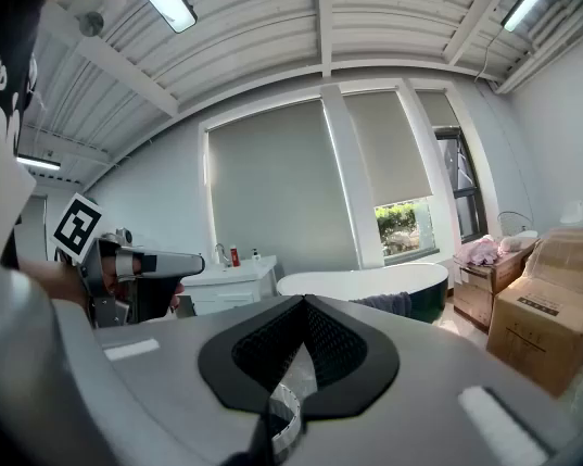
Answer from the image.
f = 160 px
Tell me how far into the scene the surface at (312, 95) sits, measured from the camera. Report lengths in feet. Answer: 5.1
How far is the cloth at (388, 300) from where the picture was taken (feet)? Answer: 2.6
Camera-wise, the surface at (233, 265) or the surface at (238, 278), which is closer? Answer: surface at (238, 278)
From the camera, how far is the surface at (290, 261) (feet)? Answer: 5.7
